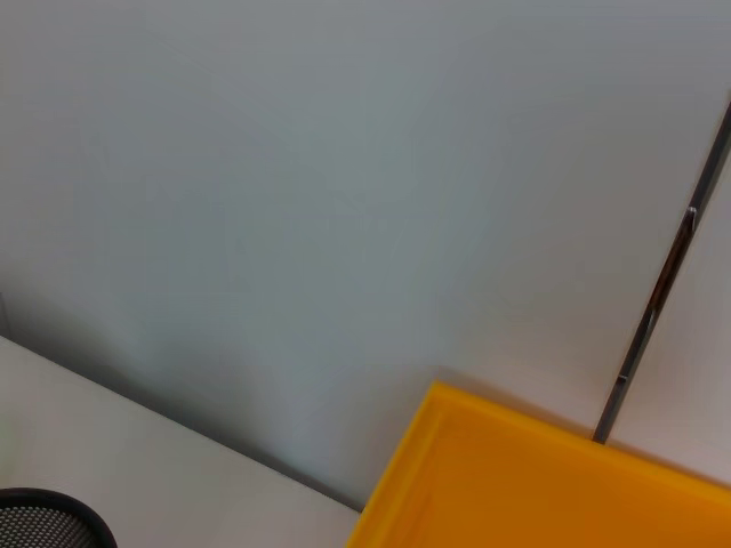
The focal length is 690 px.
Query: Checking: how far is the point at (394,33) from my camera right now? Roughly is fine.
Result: Approximately 26 centimetres.
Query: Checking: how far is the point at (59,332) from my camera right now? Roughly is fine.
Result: Approximately 47 centimetres.
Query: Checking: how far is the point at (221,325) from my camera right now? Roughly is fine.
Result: Approximately 39 centimetres.
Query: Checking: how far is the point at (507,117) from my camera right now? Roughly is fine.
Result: Approximately 26 centimetres.
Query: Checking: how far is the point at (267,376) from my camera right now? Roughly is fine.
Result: Approximately 39 centimetres.
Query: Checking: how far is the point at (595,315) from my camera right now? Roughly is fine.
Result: Approximately 28 centimetres.
